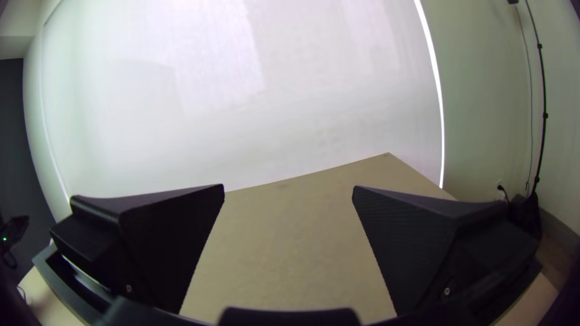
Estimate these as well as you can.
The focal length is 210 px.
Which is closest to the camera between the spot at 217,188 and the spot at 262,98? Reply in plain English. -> The spot at 217,188 sits closer.
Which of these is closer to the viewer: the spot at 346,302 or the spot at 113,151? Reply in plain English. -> The spot at 346,302 is the nearer one.
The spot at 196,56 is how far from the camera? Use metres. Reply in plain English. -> About 0.527 meters.
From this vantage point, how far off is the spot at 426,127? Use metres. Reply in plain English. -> Looks like 0.588 meters.
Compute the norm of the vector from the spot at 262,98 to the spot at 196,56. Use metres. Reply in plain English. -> ~0.238 meters
